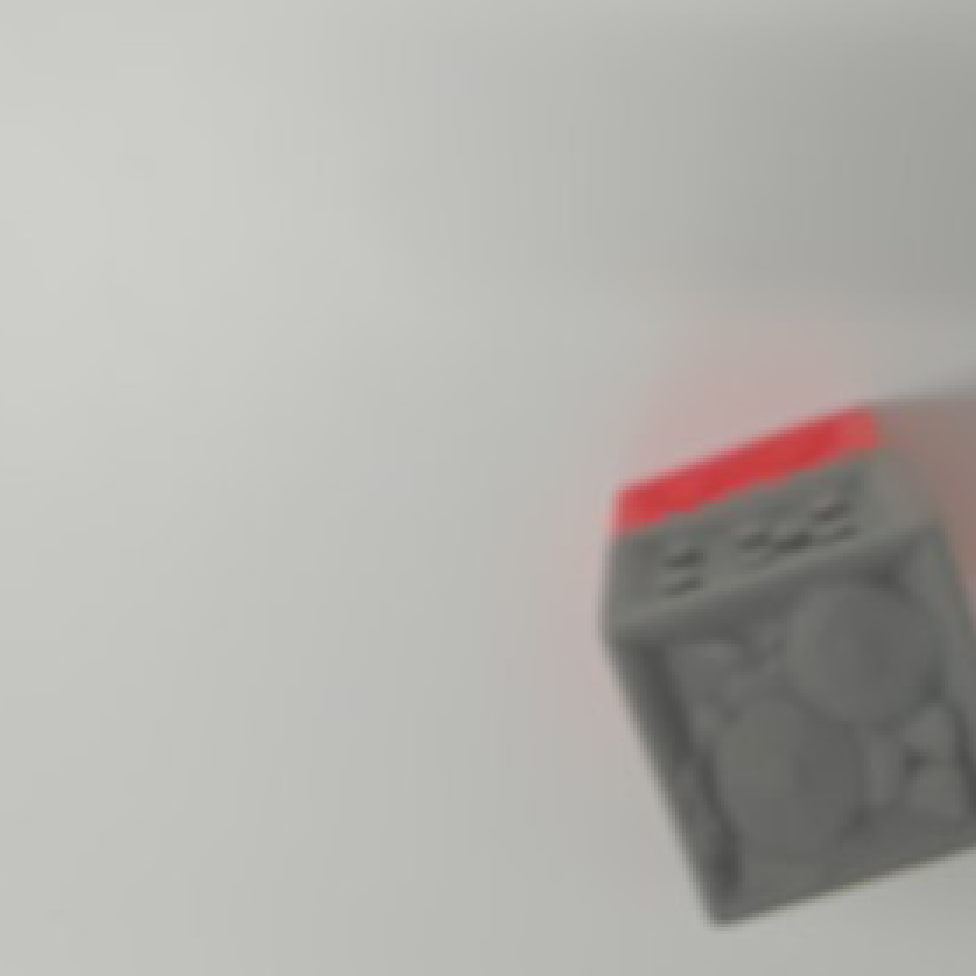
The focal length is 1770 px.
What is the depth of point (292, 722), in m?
0.392
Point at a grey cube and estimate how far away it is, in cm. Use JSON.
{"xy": [820, 708], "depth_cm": 27.5}
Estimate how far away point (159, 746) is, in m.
0.395
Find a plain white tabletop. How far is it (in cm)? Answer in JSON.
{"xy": [33, 491], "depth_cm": 37.8}
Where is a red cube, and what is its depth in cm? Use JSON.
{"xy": [753, 467], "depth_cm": 35.1}
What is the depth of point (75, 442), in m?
0.375
